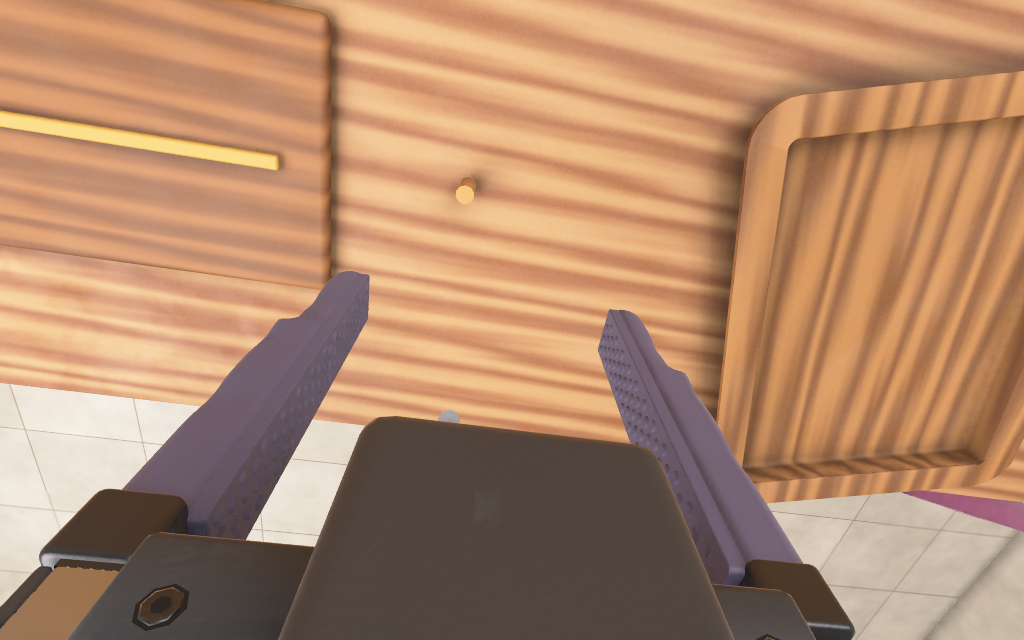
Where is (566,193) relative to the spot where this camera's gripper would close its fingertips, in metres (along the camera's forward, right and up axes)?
(0.176, 0.047, 0.087)

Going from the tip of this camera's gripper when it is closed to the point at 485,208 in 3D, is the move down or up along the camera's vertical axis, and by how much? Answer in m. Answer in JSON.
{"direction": "up", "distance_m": 0.077}

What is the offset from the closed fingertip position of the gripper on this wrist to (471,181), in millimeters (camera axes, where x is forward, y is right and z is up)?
(162, -19, 91)

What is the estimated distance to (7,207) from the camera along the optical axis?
1.085 ft

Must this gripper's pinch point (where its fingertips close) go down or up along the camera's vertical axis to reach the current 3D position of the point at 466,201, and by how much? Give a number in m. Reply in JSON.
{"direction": "up", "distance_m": 0.074}

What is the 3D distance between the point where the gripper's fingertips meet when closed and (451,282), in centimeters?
21.0

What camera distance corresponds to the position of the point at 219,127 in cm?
31.1

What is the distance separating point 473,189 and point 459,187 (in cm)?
1.1

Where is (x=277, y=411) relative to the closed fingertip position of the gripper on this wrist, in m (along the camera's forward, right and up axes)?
(-0.074, -0.037, -0.020)

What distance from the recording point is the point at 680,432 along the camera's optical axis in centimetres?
11.0

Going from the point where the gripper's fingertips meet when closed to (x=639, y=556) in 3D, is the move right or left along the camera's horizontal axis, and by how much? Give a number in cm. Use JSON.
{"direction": "right", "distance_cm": 1.8}

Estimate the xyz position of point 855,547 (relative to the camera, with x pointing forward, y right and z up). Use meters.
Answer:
(1.575, 1.107, -0.733)

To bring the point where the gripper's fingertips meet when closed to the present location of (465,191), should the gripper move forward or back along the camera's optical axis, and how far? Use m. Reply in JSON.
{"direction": "forward", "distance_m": 0.145}

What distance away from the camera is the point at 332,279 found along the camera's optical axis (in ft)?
0.500

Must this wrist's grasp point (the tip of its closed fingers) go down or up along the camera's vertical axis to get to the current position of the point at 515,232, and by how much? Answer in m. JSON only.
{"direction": "up", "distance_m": 0.062}

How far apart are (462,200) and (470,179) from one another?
0.086ft

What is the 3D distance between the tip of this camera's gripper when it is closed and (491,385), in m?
0.254

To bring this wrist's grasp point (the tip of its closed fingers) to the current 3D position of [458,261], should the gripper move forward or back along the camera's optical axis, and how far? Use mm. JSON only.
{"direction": "forward", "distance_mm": 197}

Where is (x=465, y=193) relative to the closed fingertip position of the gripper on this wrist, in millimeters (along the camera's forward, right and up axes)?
(145, -22, 79)
